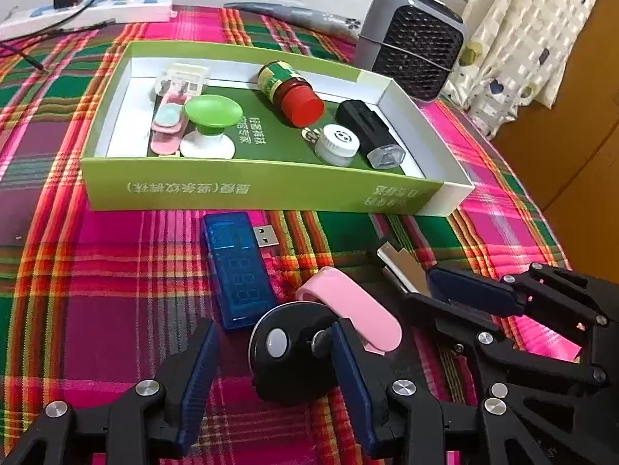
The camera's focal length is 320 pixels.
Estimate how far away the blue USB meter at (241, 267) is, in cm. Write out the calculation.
Real span ~ 2.3 cm
Opposite edges: (210, 275), (264, 263)
Span in pixels = sqrt((264 - 210)**2 + (275 - 263)**2) = 55 px
Depth = focal length * real span / span in pixels = 320 * 2.3 / 55 = 13.4 cm
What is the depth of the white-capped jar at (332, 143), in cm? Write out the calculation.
Real span ~ 2.7 cm
Opposite edges: (318, 136), (355, 155)
Span in pixels = sqrt((355 - 318)**2 + (155 - 136)**2) = 42 px
Depth = focal length * real span / span in pixels = 320 * 2.7 / 42 = 20.6 cm
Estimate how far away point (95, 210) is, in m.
0.14
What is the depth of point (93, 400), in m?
0.10
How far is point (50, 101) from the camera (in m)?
0.18
